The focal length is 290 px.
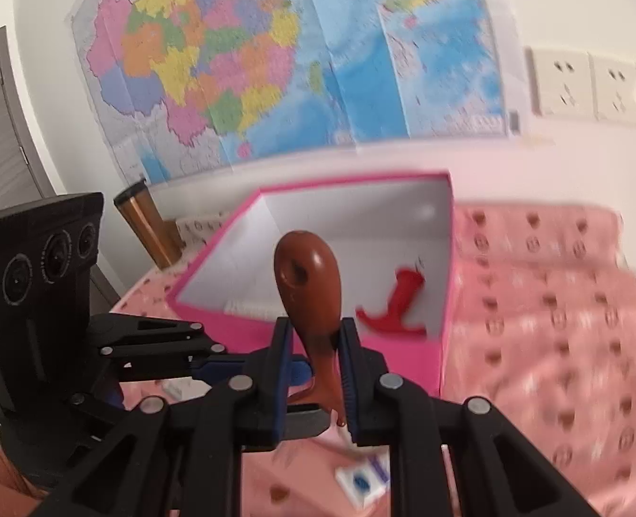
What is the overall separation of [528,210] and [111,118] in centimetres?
91.1

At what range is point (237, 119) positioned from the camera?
43.2 centimetres

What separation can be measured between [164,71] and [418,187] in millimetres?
502

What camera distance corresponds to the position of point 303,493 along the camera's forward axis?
0.18m

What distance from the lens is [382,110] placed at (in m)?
0.34

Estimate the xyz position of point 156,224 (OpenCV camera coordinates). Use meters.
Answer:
(-0.344, -0.071, 0.554)

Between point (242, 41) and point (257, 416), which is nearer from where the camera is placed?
point (257, 416)

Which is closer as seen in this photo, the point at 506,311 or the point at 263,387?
the point at 263,387

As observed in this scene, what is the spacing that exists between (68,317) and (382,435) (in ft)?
0.44

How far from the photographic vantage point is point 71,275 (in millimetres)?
96

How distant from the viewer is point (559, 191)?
0.932 ft

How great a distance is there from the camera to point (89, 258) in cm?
11.1

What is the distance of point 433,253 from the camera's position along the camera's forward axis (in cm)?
37.4

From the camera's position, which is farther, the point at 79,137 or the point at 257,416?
the point at 79,137

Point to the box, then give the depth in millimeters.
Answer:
[444, 335], 174 millimeters

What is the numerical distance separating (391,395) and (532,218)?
14.24 inches

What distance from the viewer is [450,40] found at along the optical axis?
9.47 inches

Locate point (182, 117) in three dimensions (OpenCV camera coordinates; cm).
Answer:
(-26.2, -27.1, 47.2)
